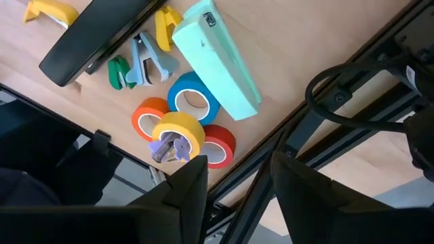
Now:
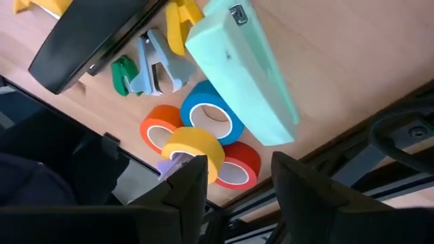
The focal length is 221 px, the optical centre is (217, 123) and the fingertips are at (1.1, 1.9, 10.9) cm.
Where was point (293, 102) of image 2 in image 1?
[255, 86]
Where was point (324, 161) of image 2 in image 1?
[282, 132]
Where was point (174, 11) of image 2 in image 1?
[161, 17]
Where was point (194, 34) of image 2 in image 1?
[177, 30]
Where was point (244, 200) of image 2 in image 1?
[223, 181]
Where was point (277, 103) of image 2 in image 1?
[242, 82]
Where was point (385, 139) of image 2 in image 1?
[321, 105]
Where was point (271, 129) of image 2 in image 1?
[240, 104]
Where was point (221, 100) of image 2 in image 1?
[200, 84]
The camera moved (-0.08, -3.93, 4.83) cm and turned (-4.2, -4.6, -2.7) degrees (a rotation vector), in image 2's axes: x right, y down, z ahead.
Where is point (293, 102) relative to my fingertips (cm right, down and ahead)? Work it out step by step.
Same point in image 1: (255, 86)
Lens distortion: small
Corrected for the turn = (255, 86) rotated by (4.2, 4.6, 2.7) degrees = (276, 71)
Shift in y = 71 − 102 = -31 px
Pixels from centre = 71 − 123 = -52 px
Depth = (focal length × move down − pixels from centre × move ahead) / shift = (221 × (-3.93) − (-52) × 4.83) / (-31) = (-868.53 − (-251.16)) / (-31) = -617.37 / (-31) = 19.9 cm
Right of the camera = (x − centre x) × depth / focal length = (293 − 217) × 19.9 / 221 = 6.8 cm
Down from the camera = (y − centre y) × depth / focal length = (102 − 123) × 19.9 / 221 = -1.9 cm
Offset = (right, down, depth) − fingertips = (6.8, -1.9, 19.9) − (1.1, 1.9, 10.9) = (5.7, -3.8, 9.0) cm
Between the fingers? no
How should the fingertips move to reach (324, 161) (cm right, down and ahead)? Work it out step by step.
Same point in image 1: (282, 132)
Lens distortion: small
Corrected for the turn = (282, 132) rotated by (4.2, 4.6, 2.7) degrees = (302, 119)
Shift in y = 119 − 161 = -42 px
Pixels from centre = 119 − 123 = -4 px
Depth = (focal length × move down − pixels from centre × move ahead) / shift = (221 × (-3.93) − (-4) × 4.83) / (-42) = (-868.53 − (-19.32)) / (-42) = -849.21 / (-42) = 20.2 cm
Right of the camera = (x − centre x) × depth / focal length = (324 − 217) × 20.2 / 221 = 9.8 cm
Down from the camera = (y − centre y) × depth / focal length = (161 − 123) × 20.2 / 221 = 3.5 cm
Offset = (right, down, depth) − fingertips = (9.8, 3.5, 20.2) − (1.1, 1.9, 10.9) = (8.7, 1.6, 9.3) cm
Between the fingers? no
